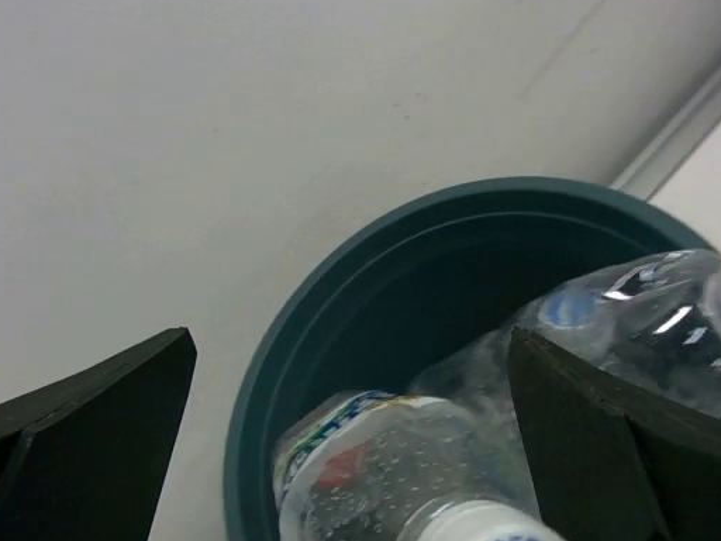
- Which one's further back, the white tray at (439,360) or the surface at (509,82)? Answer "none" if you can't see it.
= none
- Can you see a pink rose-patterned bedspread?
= Nope.
- Where in the image do you see the bin, and how far from the camera (in centimetres)? Answer "none" if you can't see it.
= (259,428), 28.1 cm
